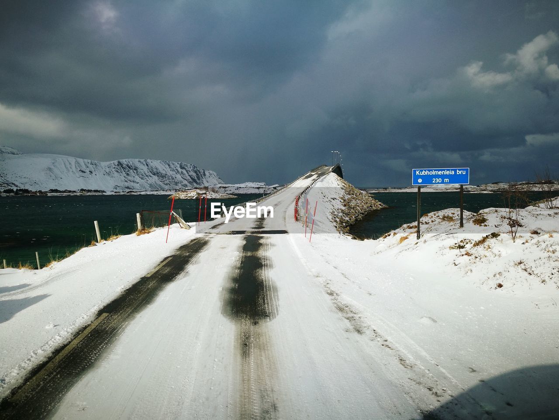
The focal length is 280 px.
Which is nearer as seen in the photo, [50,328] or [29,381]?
[29,381]

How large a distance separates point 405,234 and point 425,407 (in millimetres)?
10101

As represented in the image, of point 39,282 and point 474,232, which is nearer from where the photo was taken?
point 39,282

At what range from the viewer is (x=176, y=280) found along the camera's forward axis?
25.6 ft

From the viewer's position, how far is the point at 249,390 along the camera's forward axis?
3479 mm

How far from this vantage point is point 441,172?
11.3 m

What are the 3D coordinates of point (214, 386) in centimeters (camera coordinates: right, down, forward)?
(-82, 223, 354)

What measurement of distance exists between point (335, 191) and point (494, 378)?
42611mm

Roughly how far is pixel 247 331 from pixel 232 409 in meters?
1.78

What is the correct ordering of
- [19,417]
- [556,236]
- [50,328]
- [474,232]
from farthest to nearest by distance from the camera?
[474,232] → [556,236] → [50,328] → [19,417]

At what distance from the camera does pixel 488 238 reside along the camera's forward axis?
8.07m

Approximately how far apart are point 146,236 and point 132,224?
30.2m

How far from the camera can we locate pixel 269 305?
20.2 ft

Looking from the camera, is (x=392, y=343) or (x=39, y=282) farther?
(x=39, y=282)

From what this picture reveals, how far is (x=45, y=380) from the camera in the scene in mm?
3664

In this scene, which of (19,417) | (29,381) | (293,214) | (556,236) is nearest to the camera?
(19,417)

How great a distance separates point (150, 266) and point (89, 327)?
4227 millimetres

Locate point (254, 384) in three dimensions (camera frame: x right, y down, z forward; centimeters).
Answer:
(-32, 224, 360)

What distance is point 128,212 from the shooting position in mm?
63688

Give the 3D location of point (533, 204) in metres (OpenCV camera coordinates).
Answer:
(14.29, -0.28, 15.72)

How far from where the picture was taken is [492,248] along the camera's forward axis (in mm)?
7551

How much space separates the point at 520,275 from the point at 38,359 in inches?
368

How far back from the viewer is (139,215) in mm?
18531
